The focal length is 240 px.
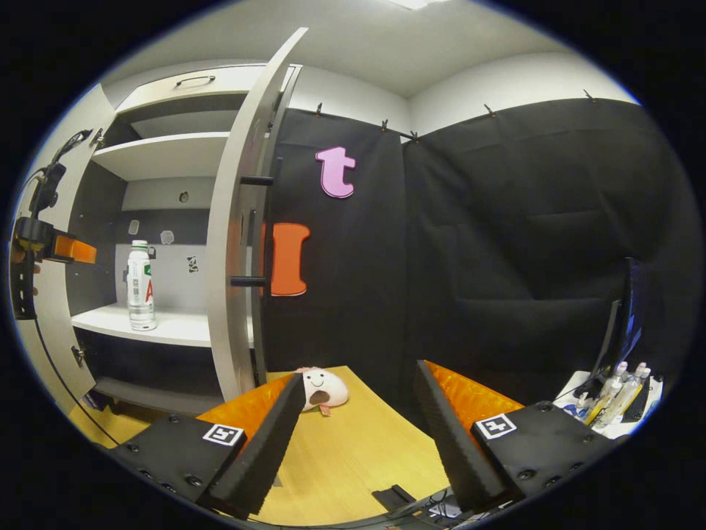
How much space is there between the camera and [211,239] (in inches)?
5.93

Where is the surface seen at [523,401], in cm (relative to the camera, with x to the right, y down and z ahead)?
(65.5, 58.2, 56.9)

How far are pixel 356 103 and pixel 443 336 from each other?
95.84 inches

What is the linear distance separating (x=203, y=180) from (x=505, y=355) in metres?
1.263

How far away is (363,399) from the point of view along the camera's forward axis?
0.703 m

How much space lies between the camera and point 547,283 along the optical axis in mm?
606

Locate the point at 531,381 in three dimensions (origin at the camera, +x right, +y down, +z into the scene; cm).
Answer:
(66.0, 48.0, 57.6)

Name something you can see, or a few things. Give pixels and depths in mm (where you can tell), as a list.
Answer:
- wooden table (351, 456)
- small round plush toy (325, 388): 615 mm
- bottle (140, 285)

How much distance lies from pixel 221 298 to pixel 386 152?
1.239m

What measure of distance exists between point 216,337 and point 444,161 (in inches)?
47.32

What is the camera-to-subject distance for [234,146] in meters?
0.154

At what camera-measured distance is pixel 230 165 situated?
15.4 centimetres

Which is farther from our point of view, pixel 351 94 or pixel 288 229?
pixel 351 94

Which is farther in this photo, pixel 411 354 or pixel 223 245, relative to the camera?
pixel 411 354

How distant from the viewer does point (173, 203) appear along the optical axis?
0.557 meters

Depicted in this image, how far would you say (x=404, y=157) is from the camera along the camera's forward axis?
1.200 metres

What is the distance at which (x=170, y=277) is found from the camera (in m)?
0.561

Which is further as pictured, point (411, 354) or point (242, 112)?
point (411, 354)
